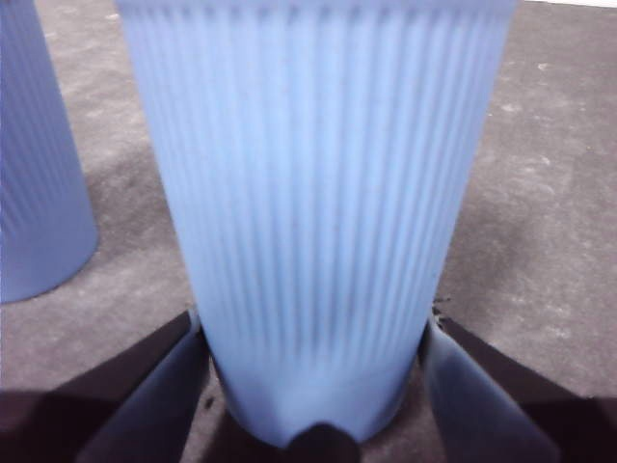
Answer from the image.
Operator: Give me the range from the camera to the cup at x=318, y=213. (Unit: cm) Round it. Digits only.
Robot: 7
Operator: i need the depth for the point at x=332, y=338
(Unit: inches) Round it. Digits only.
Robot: 3
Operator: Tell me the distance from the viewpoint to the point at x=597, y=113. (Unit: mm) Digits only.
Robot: 277
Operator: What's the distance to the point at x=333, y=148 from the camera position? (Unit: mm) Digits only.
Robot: 65
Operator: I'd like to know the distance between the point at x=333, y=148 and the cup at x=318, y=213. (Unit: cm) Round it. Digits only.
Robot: 1
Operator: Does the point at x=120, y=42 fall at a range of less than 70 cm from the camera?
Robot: yes
